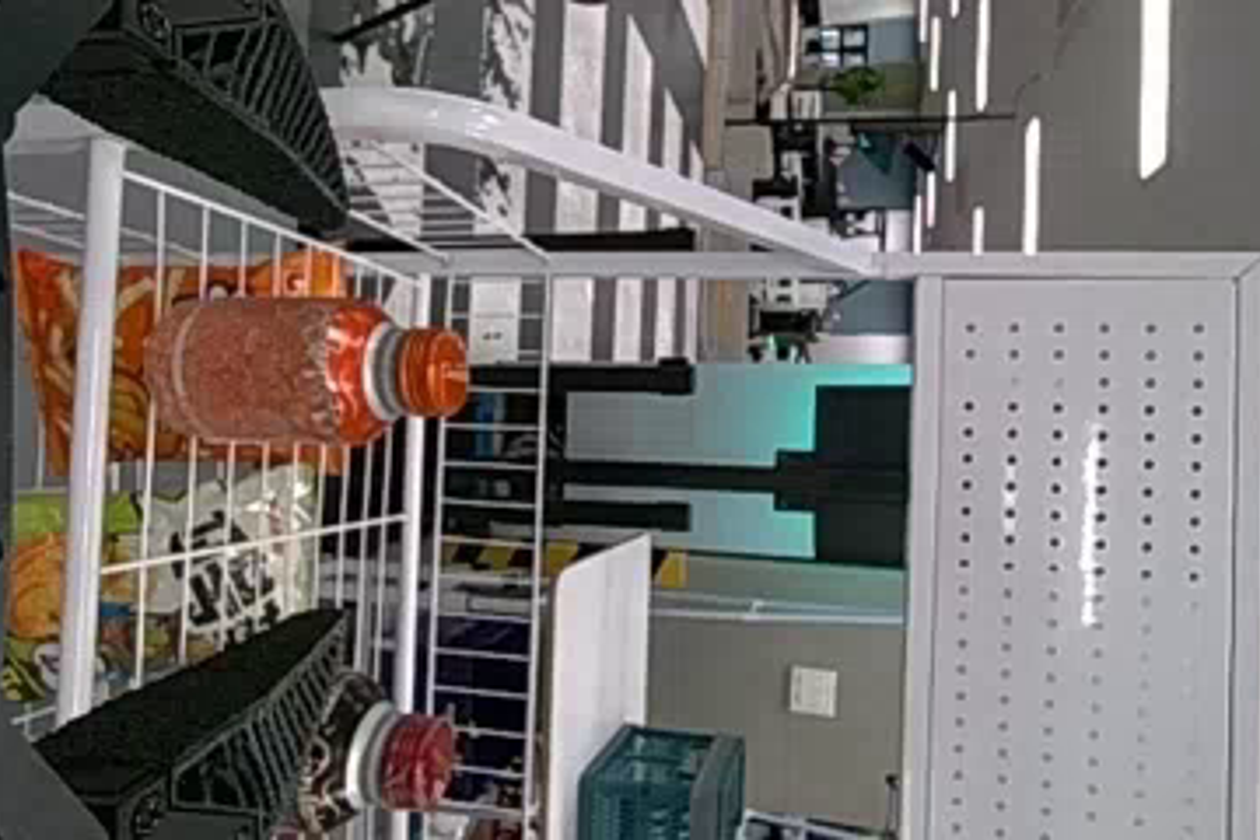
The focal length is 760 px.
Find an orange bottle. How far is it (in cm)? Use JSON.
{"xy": [274, 369], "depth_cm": 31.1}
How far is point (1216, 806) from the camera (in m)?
0.432
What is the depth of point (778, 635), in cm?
208.5
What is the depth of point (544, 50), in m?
2.938
